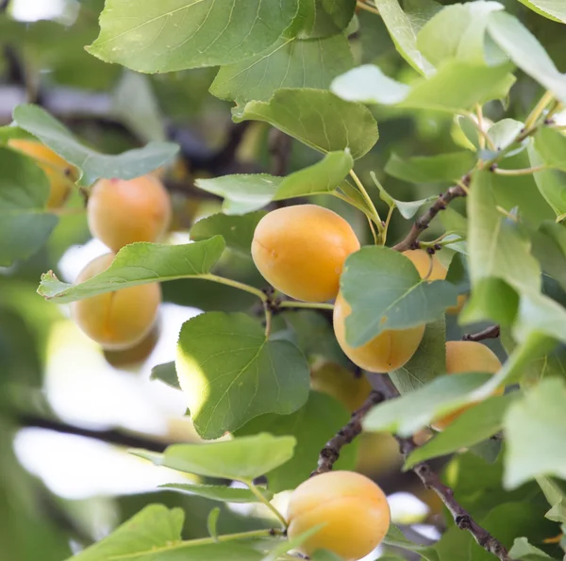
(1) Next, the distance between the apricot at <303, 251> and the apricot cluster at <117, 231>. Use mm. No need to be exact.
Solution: 209 mm
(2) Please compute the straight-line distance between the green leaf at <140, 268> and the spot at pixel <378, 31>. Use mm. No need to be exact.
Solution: 238 mm
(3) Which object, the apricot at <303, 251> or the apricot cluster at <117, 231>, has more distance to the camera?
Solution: the apricot cluster
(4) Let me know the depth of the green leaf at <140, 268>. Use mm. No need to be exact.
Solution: 519 mm
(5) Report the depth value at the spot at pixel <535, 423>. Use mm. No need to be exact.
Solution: 396 mm
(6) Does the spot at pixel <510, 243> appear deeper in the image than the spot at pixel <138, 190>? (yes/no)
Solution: no
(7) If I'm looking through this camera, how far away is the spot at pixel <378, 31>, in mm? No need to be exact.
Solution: 679 mm
